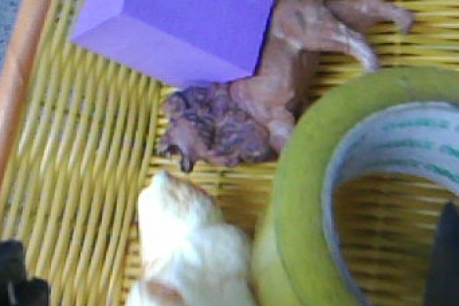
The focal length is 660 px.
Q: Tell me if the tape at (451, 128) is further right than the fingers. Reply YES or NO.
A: YES.
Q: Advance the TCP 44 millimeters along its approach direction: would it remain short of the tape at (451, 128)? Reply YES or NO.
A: YES.
